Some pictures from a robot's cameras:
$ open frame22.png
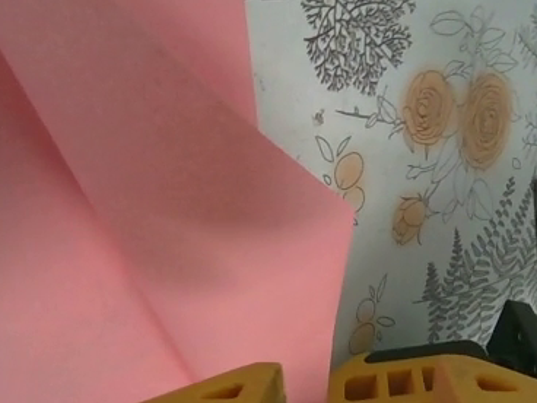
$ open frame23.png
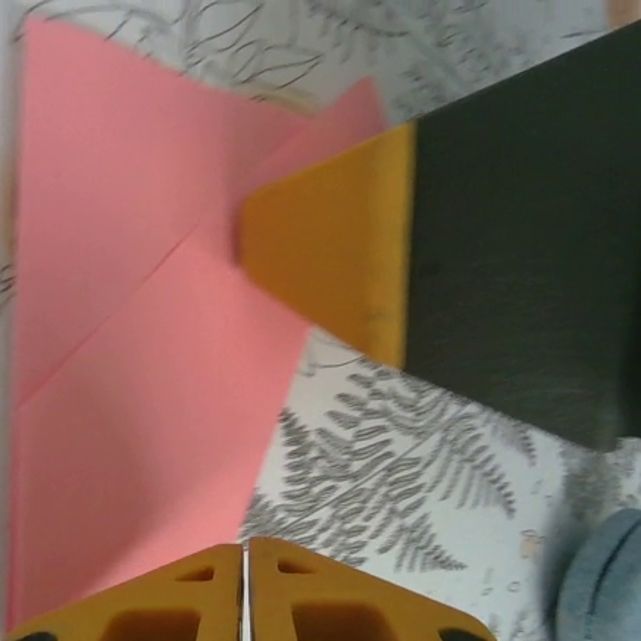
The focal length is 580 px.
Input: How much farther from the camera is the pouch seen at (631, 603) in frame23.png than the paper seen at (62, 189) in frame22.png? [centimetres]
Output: 7 cm
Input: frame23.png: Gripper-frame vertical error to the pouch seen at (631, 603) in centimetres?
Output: Down by 8 cm
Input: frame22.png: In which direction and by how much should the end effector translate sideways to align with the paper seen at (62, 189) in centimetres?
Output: Left by 6 cm
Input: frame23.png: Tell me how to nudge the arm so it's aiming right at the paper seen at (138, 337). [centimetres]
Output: Left by 2 cm and up by 3 cm
